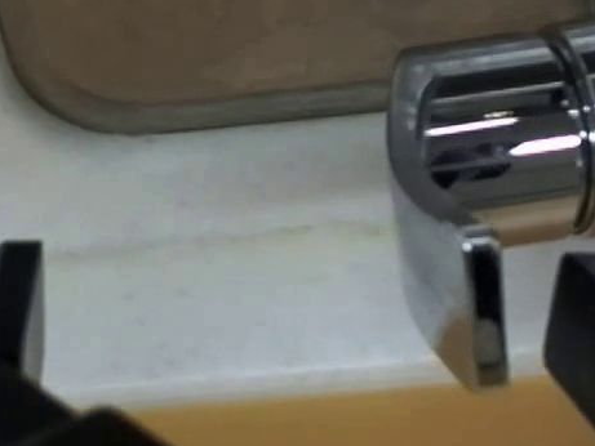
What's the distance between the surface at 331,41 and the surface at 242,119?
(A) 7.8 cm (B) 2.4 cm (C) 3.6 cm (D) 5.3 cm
C
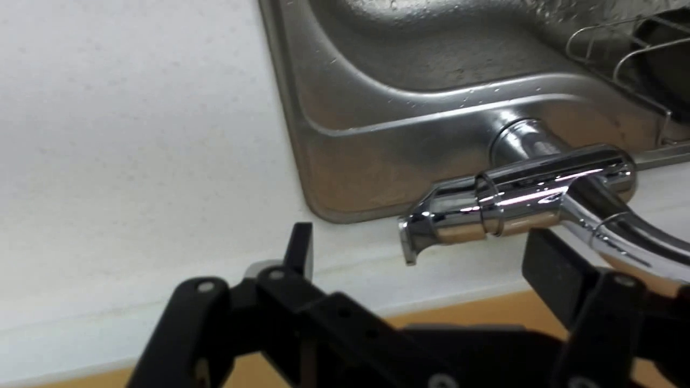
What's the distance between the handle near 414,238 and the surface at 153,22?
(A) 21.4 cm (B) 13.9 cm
A
